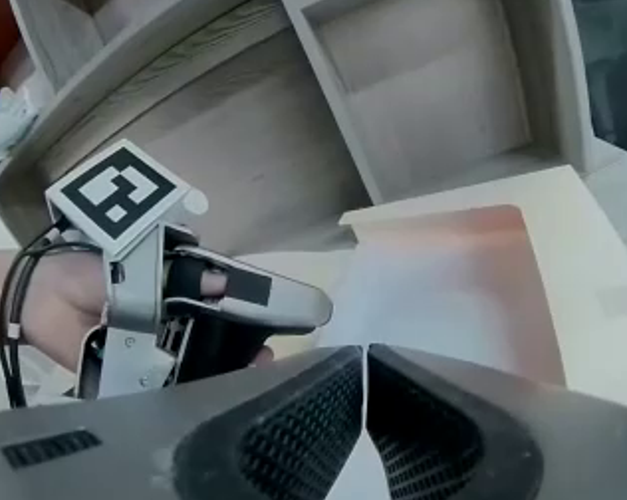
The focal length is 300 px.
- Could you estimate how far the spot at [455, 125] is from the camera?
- Its depth is about 37.2 centimetres.
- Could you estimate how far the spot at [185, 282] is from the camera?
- Its depth is about 17.8 centimetres.
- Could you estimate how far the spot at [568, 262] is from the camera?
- Its depth is about 13.8 centimetres.
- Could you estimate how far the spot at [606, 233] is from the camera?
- Its depth is about 13.7 centimetres.
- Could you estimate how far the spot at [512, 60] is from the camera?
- Its depth is about 30.0 centimetres.
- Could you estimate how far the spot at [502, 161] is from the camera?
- Its depth is about 36.4 centimetres.
